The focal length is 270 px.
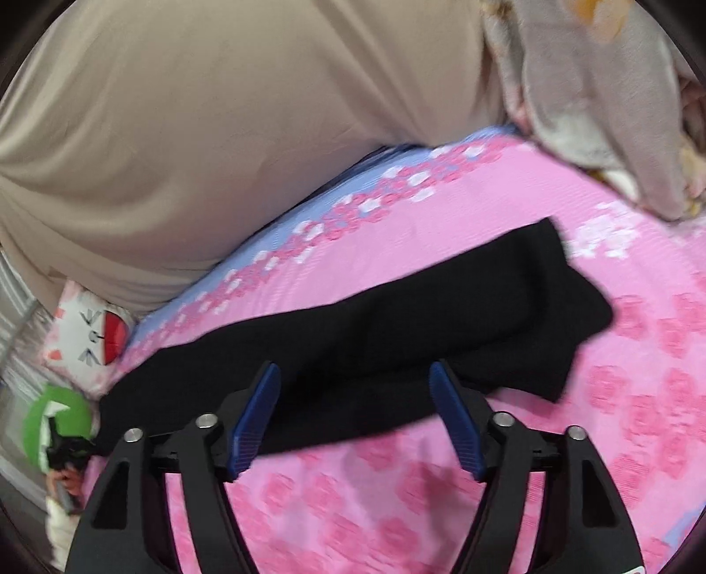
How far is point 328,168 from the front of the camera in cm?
47.9

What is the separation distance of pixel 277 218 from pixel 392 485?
21.49 inches

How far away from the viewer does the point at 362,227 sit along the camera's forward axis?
0.38 m

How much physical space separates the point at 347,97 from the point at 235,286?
39.6cm

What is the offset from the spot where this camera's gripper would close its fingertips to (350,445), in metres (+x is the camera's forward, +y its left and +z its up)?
(0.043, 0.004, -0.069)

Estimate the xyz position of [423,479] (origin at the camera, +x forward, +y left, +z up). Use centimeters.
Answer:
(13.2, -4.2, -10.9)

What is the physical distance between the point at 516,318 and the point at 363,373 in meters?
0.11

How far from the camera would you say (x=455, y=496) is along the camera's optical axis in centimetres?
11.5

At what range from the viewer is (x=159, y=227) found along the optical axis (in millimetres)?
442

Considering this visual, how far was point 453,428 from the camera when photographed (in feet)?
0.28

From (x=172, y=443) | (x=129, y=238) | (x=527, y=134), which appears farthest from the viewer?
(x=129, y=238)

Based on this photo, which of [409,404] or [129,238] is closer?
[409,404]

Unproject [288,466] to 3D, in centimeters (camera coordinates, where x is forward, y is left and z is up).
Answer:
(18.2, 5.2, -13.5)

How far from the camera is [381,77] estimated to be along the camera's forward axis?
1.101ft

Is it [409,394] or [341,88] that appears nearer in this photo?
[409,394]

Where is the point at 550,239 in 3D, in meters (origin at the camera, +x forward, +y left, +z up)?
(0.137, -0.124, 0.036)

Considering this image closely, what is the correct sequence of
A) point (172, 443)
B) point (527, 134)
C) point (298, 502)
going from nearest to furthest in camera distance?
point (172, 443) < point (298, 502) < point (527, 134)

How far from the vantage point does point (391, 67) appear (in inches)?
12.50

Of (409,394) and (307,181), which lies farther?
(307,181)

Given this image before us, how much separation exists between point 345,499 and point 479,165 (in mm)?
420

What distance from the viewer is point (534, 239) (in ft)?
0.46

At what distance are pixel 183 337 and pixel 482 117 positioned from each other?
71.6cm

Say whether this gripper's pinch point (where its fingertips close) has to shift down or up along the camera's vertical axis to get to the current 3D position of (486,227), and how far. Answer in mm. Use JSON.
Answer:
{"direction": "up", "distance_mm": 108}

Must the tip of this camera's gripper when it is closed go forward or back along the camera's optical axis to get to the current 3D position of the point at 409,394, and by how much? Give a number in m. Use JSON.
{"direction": "forward", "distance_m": 0.045}

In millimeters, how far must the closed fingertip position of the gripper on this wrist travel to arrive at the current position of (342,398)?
80

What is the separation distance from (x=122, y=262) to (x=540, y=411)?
2.767 ft

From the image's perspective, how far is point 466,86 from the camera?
333 mm
